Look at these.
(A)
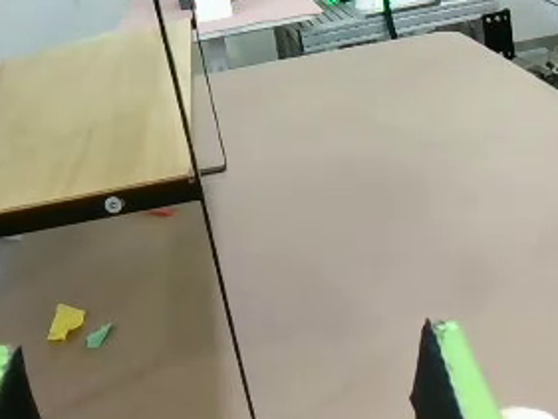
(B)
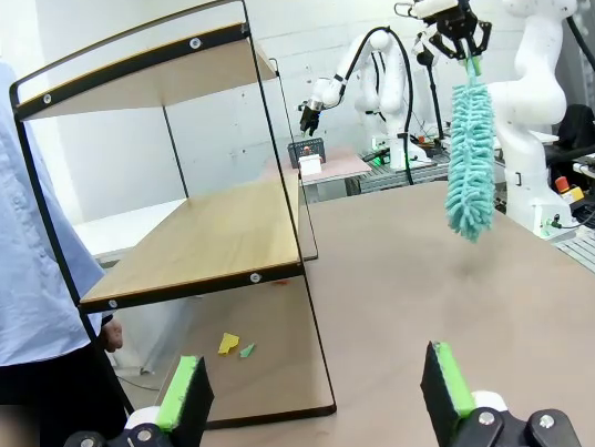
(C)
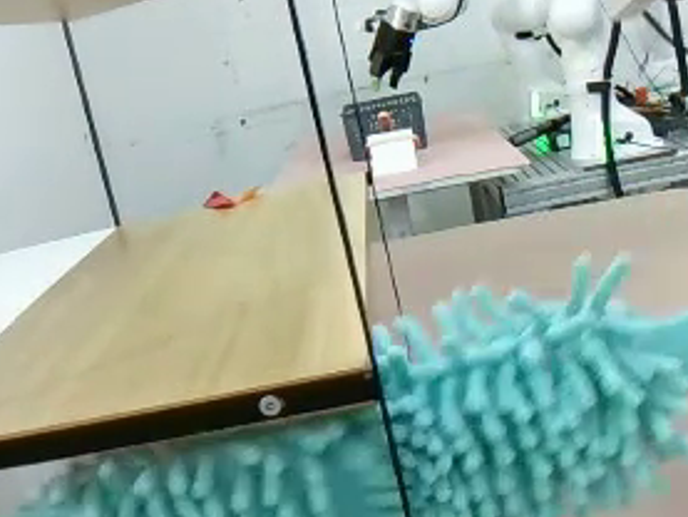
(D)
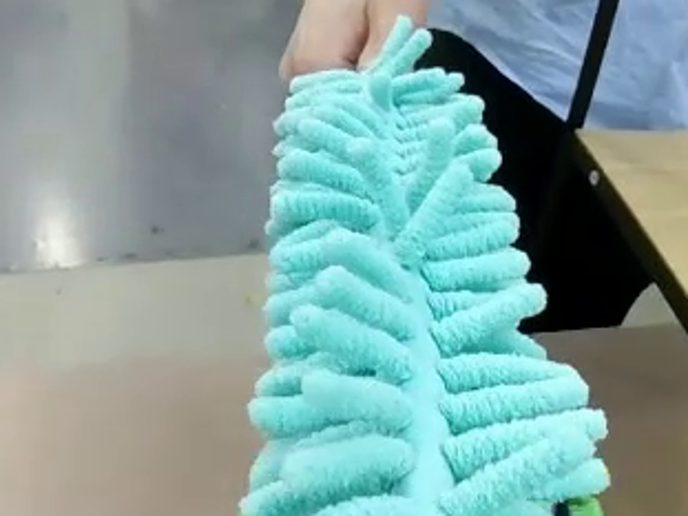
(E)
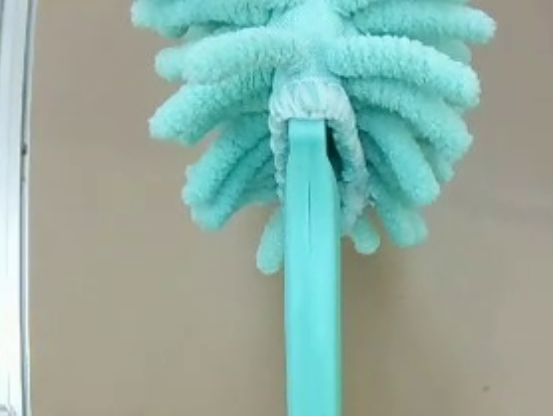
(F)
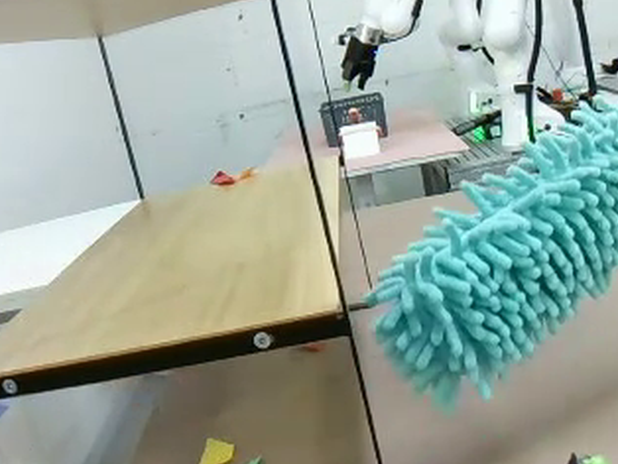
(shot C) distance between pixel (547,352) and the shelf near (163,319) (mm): 185
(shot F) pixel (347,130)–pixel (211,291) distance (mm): 1781
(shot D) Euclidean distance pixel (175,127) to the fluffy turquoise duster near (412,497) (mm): 2342
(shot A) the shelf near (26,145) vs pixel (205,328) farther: pixel (205,328)
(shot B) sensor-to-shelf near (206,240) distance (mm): 412
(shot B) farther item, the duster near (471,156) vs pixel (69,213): pixel (69,213)
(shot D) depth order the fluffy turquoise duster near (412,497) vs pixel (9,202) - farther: pixel (9,202)
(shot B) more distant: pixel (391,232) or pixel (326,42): pixel (326,42)
